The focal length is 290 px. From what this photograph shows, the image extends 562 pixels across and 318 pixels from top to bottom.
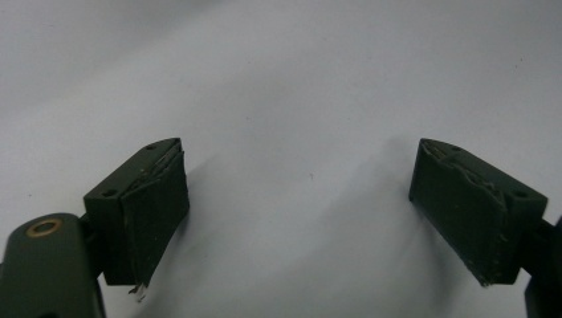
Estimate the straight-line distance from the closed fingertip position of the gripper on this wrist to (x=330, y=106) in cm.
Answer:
2.8

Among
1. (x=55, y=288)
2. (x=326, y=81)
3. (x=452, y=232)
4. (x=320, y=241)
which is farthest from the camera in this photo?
(x=326, y=81)

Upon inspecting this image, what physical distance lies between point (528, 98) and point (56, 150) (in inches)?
7.69

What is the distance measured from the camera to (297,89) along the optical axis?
12.4 cm

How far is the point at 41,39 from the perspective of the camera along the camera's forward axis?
0.443 ft

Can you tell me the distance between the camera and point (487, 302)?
8.9cm

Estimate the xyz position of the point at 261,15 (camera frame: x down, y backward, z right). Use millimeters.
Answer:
(-72, -144, -10)

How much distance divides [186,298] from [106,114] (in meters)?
0.080

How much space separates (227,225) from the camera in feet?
0.322

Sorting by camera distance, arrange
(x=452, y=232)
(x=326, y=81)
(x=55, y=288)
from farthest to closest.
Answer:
(x=326, y=81), (x=452, y=232), (x=55, y=288)

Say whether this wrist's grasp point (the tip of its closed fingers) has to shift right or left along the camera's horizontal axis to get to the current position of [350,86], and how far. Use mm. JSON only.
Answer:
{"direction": "right", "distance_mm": 20}

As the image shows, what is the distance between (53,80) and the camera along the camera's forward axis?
4.90 inches

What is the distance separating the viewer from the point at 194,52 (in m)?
0.132

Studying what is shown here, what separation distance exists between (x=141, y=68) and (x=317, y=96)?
7.9 cm

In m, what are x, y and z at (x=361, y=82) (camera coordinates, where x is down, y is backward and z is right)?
(-0.034, -0.126, 0.035)

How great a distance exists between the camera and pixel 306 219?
9.9 centimetres

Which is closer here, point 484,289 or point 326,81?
point 484,289

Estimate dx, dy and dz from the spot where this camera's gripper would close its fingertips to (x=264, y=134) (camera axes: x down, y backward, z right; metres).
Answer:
(-0.012, -0.002, -0.016)

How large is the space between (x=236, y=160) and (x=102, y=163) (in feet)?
0.165

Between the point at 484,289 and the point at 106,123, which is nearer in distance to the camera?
the point at 484,289

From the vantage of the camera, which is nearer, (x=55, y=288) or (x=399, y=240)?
(x=55, y=288)

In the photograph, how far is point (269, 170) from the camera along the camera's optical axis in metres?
0.107

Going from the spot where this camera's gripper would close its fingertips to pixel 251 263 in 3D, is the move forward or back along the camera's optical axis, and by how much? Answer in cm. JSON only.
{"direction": "back", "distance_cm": 1.9}

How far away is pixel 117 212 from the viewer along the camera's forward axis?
0.060 meters

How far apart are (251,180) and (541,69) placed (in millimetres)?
142

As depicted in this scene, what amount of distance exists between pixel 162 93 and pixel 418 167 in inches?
4.06

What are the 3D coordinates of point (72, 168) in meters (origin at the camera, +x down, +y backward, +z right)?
(0.004, -0.106, -0.078)
